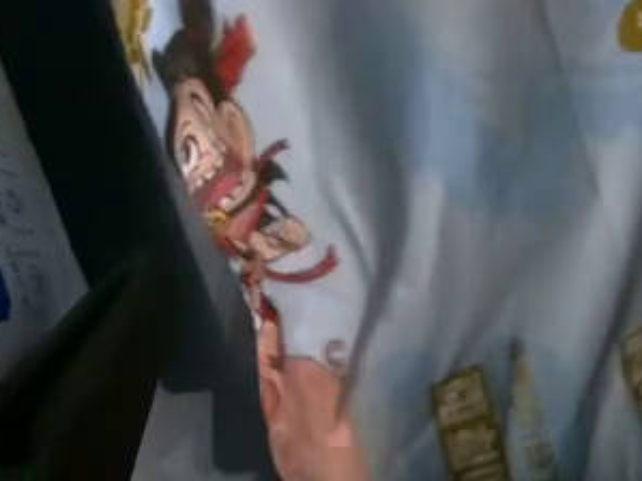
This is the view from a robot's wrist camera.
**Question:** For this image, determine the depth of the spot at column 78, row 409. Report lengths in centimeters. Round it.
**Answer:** about 9cm

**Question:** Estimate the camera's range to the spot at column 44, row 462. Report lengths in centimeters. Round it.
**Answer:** about 8cm

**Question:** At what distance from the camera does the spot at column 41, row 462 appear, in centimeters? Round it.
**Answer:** about 8cm

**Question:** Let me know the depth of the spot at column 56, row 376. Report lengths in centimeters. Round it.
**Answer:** about 10cm

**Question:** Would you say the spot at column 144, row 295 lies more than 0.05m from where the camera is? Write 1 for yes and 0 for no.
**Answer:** 1

